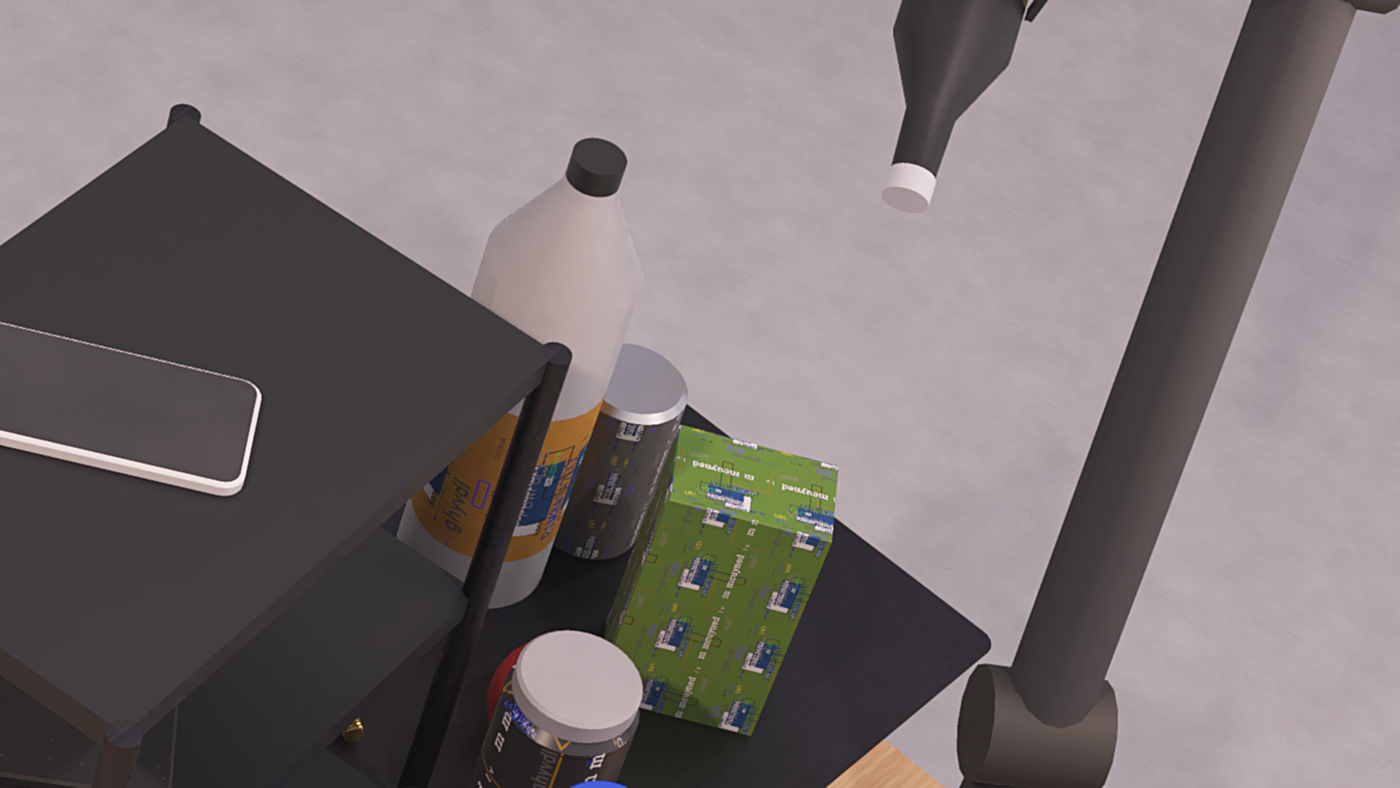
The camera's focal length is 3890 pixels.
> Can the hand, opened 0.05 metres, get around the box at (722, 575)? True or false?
false
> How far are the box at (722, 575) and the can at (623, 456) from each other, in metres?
0.12
